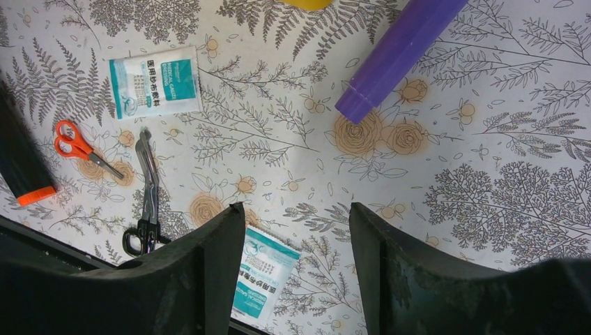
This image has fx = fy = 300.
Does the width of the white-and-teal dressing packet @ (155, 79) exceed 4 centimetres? Yep
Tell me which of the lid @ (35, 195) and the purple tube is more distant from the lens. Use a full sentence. Of the lid @ (35, 195) and the purple tube, the one farther from the camera is the lid.
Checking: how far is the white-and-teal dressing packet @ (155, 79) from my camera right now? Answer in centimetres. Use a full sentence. Along the camera's viewing axis, the white-and-teal dressing packet @ (155, 79) is 29.2 centimetres out.
